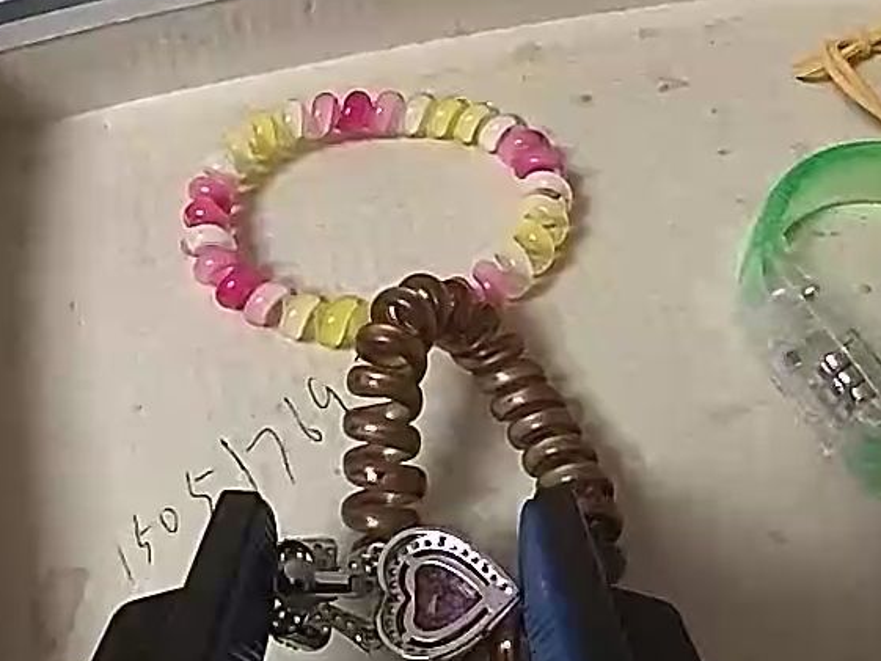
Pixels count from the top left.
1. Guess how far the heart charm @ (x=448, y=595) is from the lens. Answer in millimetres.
Estimated at 130mm.
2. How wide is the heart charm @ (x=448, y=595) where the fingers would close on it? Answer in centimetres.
1.9cm wide.
